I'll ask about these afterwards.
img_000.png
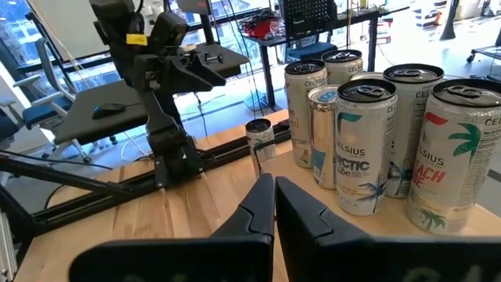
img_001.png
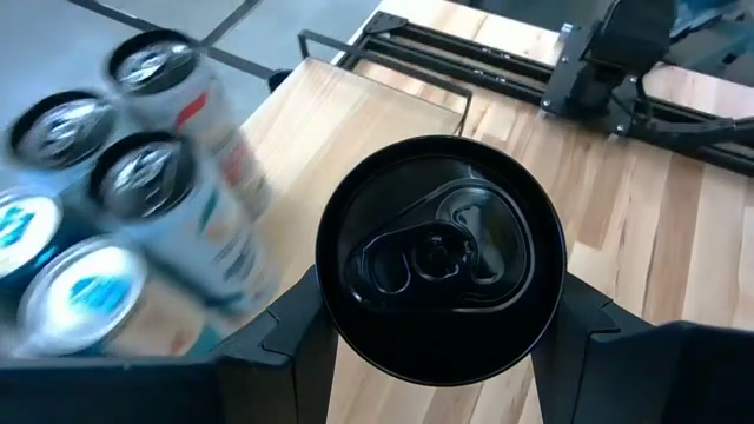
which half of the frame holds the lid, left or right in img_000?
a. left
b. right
b
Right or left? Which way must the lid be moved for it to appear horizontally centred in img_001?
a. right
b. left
a
